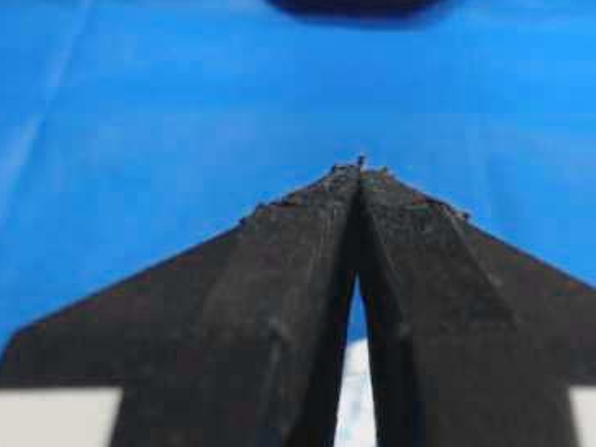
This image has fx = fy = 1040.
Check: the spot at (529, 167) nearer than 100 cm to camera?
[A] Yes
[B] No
A

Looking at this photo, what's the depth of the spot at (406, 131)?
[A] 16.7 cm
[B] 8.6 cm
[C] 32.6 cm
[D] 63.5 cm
D

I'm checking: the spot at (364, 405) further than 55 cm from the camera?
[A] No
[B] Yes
A

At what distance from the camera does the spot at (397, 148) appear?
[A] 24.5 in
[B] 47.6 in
A

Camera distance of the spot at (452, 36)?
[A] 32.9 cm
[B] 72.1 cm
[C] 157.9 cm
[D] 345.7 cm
B

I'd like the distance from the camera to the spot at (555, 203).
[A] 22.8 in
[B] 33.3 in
A

